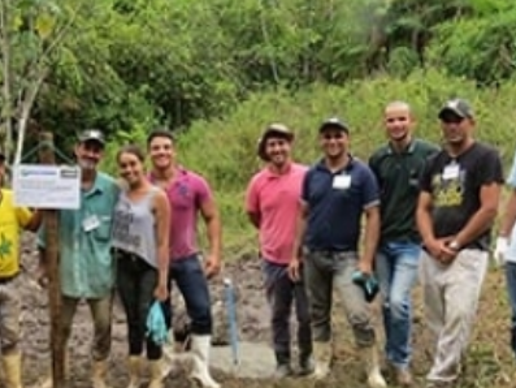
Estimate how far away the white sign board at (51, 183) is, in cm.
568.0
